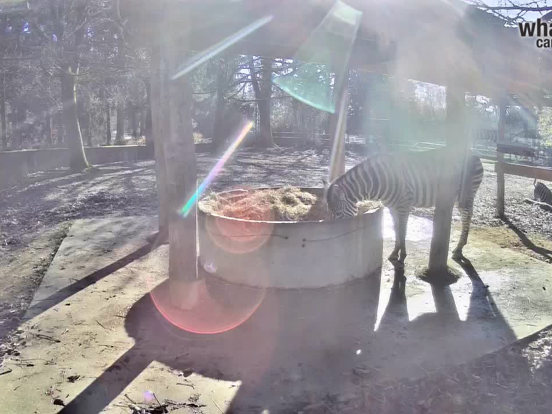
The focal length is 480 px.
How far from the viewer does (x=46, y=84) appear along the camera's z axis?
2272 centimetres

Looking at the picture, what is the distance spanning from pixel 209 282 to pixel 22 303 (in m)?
2.27

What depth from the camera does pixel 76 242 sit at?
8.15 metres

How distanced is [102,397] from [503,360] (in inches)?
135

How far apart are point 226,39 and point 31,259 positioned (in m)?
4.69

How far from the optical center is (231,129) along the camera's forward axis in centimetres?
2879

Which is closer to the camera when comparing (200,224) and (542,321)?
(542,321)

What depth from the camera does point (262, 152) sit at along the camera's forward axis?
27.3m

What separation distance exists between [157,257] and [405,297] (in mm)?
3720

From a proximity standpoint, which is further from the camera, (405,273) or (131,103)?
(131,103)

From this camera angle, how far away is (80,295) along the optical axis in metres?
5.78

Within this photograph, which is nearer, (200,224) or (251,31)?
(251,31)

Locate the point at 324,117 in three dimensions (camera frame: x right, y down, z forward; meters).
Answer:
(3.85, -7.19, 38.87)

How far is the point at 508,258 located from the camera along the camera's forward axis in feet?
25.0

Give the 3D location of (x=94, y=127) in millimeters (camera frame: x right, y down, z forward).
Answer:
(-14595, -6363, 38218)

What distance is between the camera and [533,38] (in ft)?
21.7

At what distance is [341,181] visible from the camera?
6.89m

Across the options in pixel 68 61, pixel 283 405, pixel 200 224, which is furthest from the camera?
pixel 68 61

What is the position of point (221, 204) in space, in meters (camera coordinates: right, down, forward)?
(-0.83, -0.04, 7.36)

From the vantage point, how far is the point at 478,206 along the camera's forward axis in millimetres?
12468

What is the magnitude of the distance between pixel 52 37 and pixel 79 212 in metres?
5.77

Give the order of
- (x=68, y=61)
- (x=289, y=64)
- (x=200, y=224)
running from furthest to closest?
1. (x=289, y=64)
2. (x=68, y=61)
3. (x=200, y=224)

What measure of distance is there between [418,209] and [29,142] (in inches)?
1242
